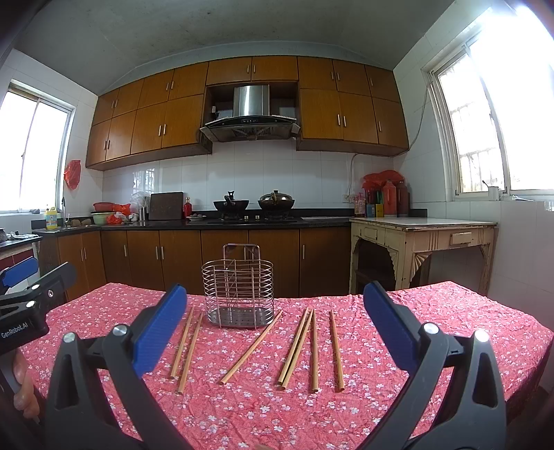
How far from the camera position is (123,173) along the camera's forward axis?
201.8 cm

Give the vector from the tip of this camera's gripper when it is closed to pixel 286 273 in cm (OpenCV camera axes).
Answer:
(7.3, 31.7, 141.1)

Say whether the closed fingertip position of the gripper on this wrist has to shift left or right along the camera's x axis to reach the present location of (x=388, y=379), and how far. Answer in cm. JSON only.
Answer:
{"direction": "right", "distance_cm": 15.9}

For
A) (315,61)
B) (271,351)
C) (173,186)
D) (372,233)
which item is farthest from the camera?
(173,186)

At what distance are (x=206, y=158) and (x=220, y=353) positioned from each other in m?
2.033

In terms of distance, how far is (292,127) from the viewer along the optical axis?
1693 millimetres

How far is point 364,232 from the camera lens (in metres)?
1.216

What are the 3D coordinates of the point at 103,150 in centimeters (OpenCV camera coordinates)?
(-188.2, -81.9, 163.8)

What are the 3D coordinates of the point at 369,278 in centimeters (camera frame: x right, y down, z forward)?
(54.0, 30.5, 112.0)

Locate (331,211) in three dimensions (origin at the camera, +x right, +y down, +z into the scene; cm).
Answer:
(54.9, -14.4, 204.7)

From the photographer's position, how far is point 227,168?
202.2cm

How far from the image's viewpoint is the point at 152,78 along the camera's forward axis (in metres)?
1.585

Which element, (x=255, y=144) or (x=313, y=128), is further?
(x=255, y=144)

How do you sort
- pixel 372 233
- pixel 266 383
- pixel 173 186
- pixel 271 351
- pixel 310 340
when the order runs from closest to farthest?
pixel 266 383 < pixel 271 351 < pixel 310 340 < pixel 372 233 < pixel 173 186

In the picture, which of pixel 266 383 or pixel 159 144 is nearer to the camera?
pixel 266 383

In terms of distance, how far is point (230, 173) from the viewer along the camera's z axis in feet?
6.643

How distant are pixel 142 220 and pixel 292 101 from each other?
79.91 inches

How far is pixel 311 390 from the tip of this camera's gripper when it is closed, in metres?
0.209

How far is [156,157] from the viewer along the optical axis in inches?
74.40

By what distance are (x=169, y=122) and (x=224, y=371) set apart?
6.644 ft

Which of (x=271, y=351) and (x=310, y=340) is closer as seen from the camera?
(x=271, y=351)

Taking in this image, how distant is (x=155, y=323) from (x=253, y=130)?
188.6 centimetres

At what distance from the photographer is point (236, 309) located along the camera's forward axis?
45.4cm

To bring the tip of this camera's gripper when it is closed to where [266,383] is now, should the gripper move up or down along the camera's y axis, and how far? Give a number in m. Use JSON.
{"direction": "down", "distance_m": 0.182}

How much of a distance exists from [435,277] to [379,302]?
6.004 ft

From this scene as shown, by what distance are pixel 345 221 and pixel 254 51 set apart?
6.145ft

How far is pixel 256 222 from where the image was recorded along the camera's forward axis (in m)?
1.573
